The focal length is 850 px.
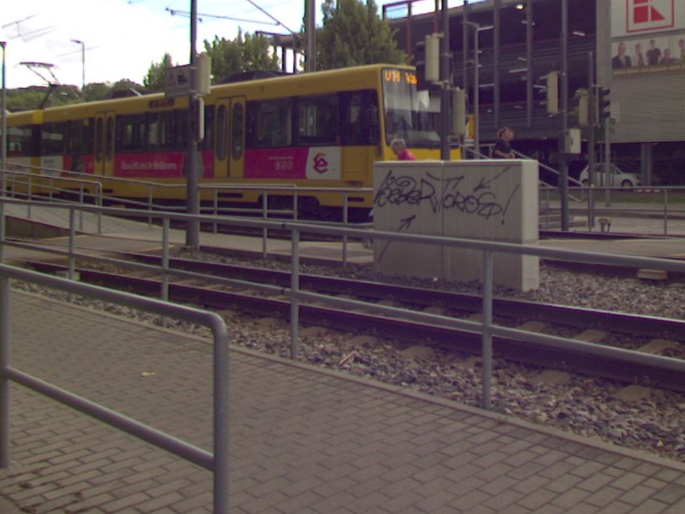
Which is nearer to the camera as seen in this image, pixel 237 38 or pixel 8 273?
pixel 8 273

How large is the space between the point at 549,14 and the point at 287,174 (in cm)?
3463

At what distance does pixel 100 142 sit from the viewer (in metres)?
27.6

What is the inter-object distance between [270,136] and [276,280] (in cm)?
1156

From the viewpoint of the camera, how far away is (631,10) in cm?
4104

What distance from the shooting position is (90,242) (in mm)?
15579

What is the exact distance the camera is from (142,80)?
197 feet

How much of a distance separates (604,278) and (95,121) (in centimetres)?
2089

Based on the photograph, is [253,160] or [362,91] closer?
[362,91]

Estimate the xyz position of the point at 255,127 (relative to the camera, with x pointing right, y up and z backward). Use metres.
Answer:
(-2.14, 3.16, -21.23)

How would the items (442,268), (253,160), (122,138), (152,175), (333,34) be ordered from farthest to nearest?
(333,34), (122,138), (152,175), (253,160), (442,268)

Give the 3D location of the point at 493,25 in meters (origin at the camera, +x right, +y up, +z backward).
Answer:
(9.62, 14.28, -52.52)

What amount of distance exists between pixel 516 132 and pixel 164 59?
87.7 feet

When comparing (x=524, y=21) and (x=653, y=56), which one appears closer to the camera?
(x=653, y=56)

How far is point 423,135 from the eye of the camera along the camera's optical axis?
19973mm

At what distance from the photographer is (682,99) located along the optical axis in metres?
39.5

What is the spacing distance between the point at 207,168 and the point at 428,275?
1388cm

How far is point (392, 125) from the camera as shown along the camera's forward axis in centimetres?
1954

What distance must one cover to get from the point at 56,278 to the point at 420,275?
425 centimetres

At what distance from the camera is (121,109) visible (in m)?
26.5

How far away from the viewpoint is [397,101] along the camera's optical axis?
1819cm

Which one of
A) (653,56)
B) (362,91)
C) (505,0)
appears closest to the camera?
(362,91)

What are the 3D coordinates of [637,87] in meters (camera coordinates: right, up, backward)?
(14.81, 8.21, -41.21)
